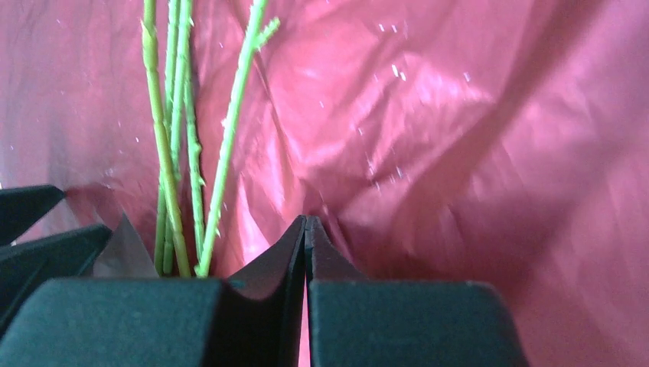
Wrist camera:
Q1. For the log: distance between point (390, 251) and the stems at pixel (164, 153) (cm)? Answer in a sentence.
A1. Point (390, 251) and the stems at pixel (164, 153) are 12.6 centimetres apart.

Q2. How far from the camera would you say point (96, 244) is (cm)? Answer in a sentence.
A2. In camera coordinates, point (96, 244) has a depth of 20.0 centimetres.

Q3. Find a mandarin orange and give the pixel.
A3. I can't answer that: there isn't a mandarin orange in the photo.

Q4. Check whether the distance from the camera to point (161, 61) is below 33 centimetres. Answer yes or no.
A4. yes

